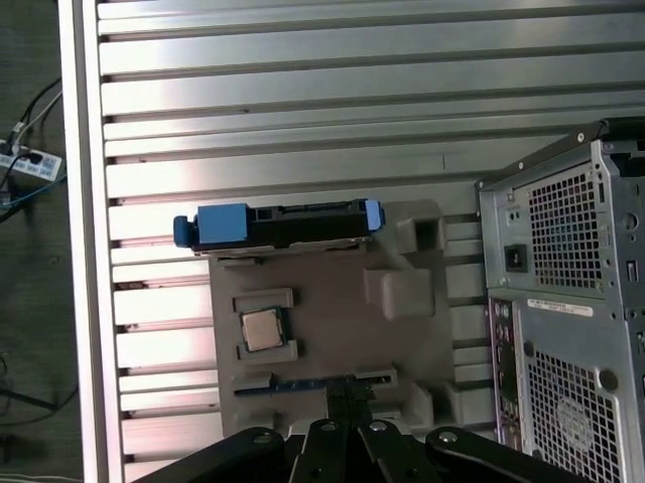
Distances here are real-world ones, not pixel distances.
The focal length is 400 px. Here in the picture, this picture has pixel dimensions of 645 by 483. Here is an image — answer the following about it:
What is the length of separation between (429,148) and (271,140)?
0.502ft

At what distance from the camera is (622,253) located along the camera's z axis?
0.211 metres

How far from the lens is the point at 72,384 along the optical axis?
1185mm

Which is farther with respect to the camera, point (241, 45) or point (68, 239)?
point (68, 239)

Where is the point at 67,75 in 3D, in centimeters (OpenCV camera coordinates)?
(-24.3, -16.4, 38.0)

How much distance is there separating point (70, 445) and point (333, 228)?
1.358 m

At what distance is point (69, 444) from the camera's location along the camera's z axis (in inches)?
46.40

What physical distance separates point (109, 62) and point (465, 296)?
16.13 inches

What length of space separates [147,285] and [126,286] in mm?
19

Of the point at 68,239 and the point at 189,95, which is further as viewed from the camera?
the point at 68,239

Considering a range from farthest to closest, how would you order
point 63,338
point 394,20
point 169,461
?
point 63,338 → point 394,20 → point 169,461

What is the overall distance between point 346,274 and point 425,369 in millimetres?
116

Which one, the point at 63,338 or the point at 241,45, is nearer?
the point at 241,45

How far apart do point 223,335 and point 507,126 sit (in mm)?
338

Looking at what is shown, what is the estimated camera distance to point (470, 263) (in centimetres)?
38.3

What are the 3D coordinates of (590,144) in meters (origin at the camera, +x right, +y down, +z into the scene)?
(0.154, -0.058, 0.226)

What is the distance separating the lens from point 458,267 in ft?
1.252

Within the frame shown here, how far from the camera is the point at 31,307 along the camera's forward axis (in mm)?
1191

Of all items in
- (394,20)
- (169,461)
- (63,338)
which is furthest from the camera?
(63,338)

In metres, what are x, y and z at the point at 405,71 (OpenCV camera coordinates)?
(0.084, -0.171, 0.390)

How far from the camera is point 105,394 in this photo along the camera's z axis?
36.8 centimetres

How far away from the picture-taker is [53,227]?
1.205 metres

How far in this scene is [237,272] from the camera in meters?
0.367
